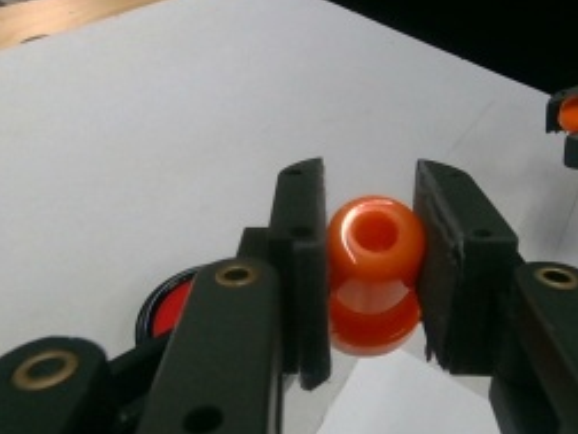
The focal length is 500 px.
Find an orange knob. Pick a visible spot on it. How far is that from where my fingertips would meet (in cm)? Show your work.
Where the fingertips would meet: pixel (357, 228), depth ≈ 10.8 cm
Orange knob: pixel (377, 239), depth ≈ 10.1 cm
Ahead = object depth - fingertip depth = 10.1 - 10.8 = -0.7 cm
Right of the fingertips ≈ 0.4 cm
Down from the fingertips ≈ 0.3 cm
Distance = √(ahead² + right² + down²) = √((-0.7)² + 0.4² + 0.3²) = 0.9 cm
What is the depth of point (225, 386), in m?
0.054
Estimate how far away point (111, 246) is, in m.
0.243
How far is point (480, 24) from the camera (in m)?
0.529
